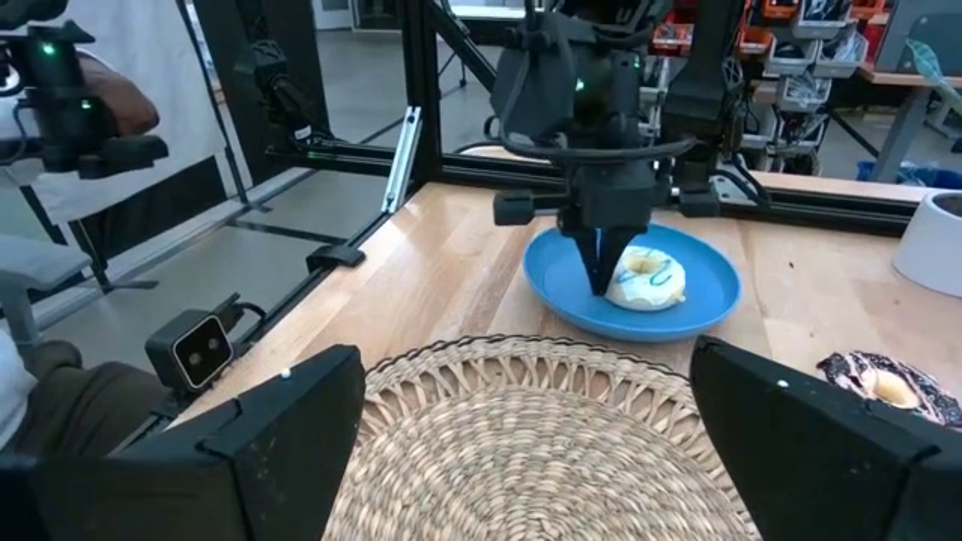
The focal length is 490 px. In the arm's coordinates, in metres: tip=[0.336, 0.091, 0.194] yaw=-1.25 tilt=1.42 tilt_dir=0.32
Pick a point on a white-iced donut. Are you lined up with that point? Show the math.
White-iced donut: at (647, 287)
Going straight down, the gripper lands: below the picture
Gap right in the picture: about 0.125 m
Gap up in the picture: about 0.267 m
Picture right, in the arm's axes = (cos(yaw), sin(yaw)) = (cos(-1.25), sin(-1.25)) = (0.315, -0.949)
Picture up, in the arm's axes = (-sin(yaw), cos(yaw)) = (0.949, 0.315)
Move = gap right * picture right + gap up * picture up = 0.125 * (0.315, -0.949) + 0.267 * (0.949, 0.315) = (0.293, -0.035) m
Goal = tip + move = (0.336, 0.091) + (0.293, -0.035) = (0.629, 0.056) m
Distance to move = sqrt(0.293^2 + (-0.035)^2) = 0.295 m
Lined up (within 0.02 m)? 0.295 >= 0.02, so no
